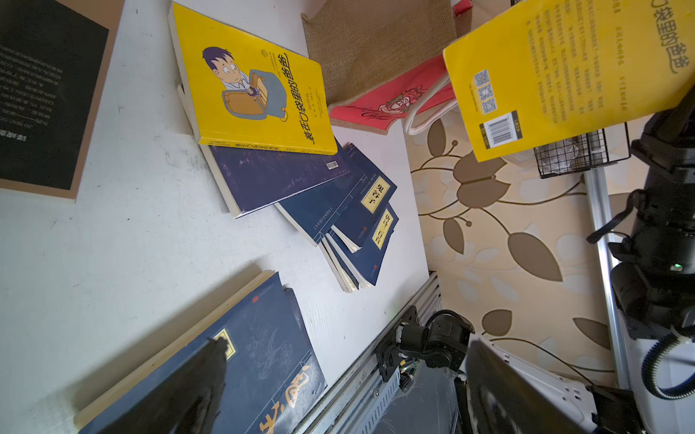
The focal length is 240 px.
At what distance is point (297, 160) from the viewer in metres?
0.353

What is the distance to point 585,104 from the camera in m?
0.257

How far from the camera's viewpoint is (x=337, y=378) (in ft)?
1.304

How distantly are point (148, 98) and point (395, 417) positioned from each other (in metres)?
0.642

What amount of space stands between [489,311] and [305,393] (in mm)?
634

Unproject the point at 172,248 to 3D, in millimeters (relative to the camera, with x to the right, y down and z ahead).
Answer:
(-176, 31, 245)

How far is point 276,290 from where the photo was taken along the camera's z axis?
0.975 ft

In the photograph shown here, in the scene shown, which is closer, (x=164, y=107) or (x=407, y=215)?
(x=164, y=107)

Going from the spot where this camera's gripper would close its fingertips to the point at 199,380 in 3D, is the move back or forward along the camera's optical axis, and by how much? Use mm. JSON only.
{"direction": "back", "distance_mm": 18}

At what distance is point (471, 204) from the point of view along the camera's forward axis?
71.8 cm

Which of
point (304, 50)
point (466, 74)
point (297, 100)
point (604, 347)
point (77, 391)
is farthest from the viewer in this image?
point (604, 347)

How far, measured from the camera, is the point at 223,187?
27.3cm

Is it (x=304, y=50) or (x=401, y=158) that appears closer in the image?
(x=304, y=50)

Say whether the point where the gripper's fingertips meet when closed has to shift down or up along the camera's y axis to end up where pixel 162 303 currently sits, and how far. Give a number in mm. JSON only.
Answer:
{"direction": "down", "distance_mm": 28}

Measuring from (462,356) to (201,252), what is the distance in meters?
0.465

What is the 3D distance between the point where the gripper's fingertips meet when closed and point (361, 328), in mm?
397

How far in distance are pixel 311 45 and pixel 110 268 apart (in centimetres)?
43.2

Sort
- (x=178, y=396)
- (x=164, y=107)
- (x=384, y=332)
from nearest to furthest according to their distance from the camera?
(x=178, y=396)
(x=164, y=107)
(x=384, y=332)

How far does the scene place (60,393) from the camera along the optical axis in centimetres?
18.0

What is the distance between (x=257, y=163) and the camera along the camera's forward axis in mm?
305

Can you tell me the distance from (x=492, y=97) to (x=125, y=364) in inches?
17.59

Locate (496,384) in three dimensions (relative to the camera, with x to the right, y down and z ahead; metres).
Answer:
(0.047, 0.050, 0.076)

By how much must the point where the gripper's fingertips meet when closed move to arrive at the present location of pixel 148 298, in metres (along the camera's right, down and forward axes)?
(-0.184, 0.022, 0.130)

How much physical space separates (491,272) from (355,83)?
0.626 m

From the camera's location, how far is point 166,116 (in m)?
0.258

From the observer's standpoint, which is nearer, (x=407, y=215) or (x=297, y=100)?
(x=297, y=100)

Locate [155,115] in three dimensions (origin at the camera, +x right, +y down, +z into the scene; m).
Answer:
(-0.197, -0.097, 0.249)
